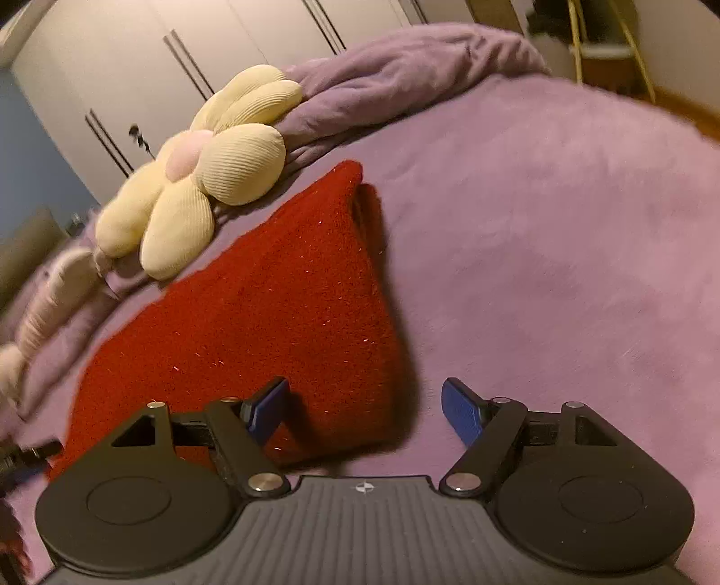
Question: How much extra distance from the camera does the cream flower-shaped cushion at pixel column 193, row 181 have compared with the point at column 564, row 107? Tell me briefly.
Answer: Just about 24.8 cm.

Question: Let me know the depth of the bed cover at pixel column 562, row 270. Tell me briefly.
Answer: Maybe 16.1 cm.

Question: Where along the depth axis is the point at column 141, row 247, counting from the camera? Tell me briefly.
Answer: About 55.4 cm.

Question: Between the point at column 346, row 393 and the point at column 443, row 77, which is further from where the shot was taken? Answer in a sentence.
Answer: The point at column 443, row 77 is further.

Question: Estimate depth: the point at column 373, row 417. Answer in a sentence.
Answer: Its depth is about 13.9 cm.

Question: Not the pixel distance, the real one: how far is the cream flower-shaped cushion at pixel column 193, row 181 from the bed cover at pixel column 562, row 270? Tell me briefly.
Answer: Approximately 59.1 cm.

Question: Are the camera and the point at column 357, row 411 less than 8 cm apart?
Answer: No.

